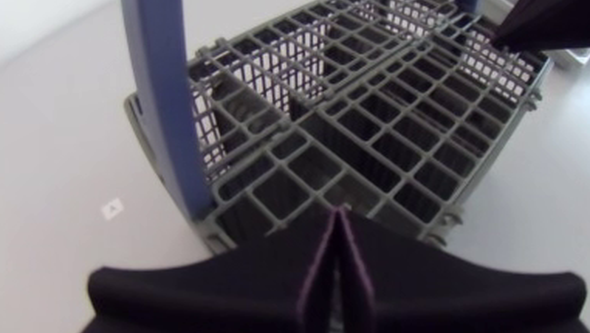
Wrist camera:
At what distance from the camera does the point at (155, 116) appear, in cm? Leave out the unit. 8.3
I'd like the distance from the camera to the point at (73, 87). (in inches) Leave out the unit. 13.8
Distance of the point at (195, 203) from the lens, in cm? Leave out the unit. 10.3
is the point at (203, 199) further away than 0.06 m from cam yes
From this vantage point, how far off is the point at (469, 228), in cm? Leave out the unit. 23.9
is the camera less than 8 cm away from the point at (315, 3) no
